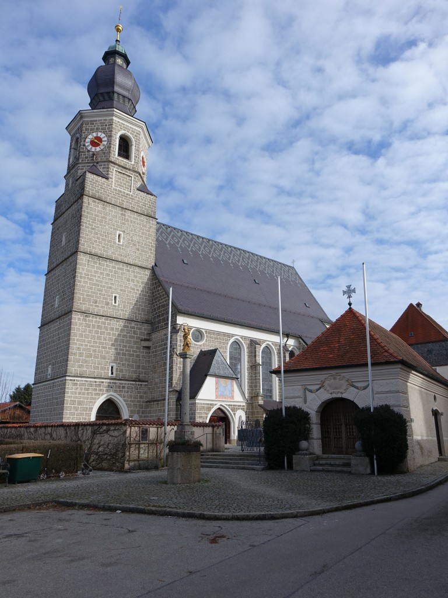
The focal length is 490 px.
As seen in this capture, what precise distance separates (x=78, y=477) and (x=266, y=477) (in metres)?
5.49

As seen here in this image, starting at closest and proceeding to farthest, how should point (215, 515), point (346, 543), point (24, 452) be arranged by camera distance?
point (346, 543) → point (215, 515) → point (24, 452)

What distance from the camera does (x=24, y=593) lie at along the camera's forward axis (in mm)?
4500

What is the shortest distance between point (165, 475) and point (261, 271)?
24.7 metres

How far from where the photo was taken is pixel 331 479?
41.9 feet

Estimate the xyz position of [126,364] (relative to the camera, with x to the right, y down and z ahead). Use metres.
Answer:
(-5.24, 3.54, 26.25)

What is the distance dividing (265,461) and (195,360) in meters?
10.7

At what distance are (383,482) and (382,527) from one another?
5.30 metres

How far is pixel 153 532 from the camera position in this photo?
7004 mm

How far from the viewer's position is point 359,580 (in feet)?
15.2

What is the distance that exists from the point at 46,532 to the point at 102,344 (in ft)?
61.3

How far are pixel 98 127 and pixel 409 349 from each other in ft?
69.3

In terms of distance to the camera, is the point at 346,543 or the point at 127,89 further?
the point at 127,89

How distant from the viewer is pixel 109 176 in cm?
2795

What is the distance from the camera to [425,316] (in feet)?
136

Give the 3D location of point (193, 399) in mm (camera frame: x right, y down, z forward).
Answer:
(-1531, 5000, 24328)

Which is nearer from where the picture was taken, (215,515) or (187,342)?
(215,515)

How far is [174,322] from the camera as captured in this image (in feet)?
85.0

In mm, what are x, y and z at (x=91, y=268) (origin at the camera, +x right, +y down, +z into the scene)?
(-7036, -1631, 25922)

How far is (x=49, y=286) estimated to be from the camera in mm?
28062

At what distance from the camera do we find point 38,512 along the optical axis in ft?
29.2

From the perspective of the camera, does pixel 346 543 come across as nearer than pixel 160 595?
No

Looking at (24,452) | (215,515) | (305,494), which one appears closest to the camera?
(215,515)
